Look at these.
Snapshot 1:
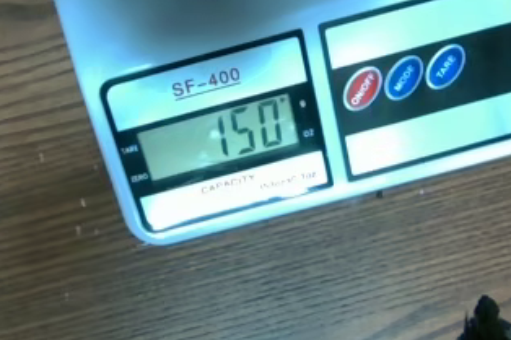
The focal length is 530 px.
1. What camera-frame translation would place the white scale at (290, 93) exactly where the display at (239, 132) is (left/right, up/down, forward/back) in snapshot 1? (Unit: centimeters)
1.7 cm left, 1.3 cm down, 0.3 cm forward
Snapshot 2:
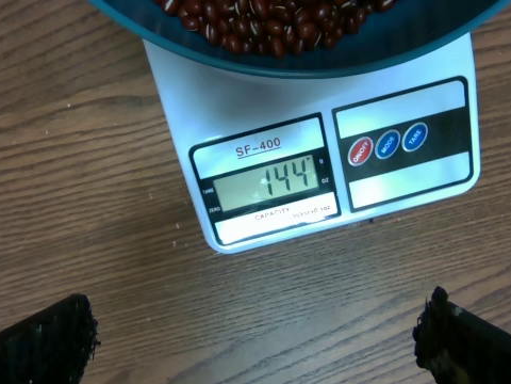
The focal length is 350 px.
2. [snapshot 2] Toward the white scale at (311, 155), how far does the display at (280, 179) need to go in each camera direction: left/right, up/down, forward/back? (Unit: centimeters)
1.6 cm right, 1.2 cm up, 0.3 cm back
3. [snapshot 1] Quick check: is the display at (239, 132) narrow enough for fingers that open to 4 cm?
yes
